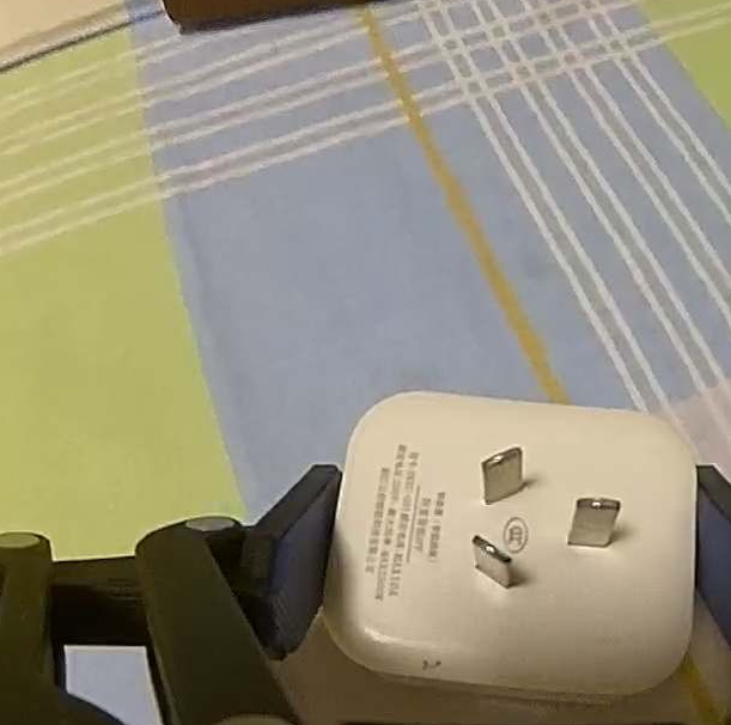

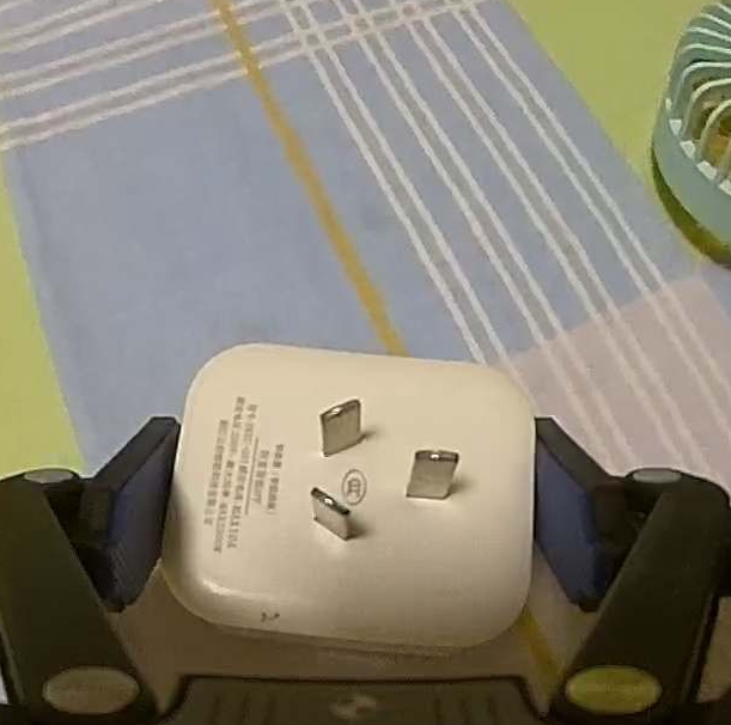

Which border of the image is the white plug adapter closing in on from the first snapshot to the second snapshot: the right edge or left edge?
left edge
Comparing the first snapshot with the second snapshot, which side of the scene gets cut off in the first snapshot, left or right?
right
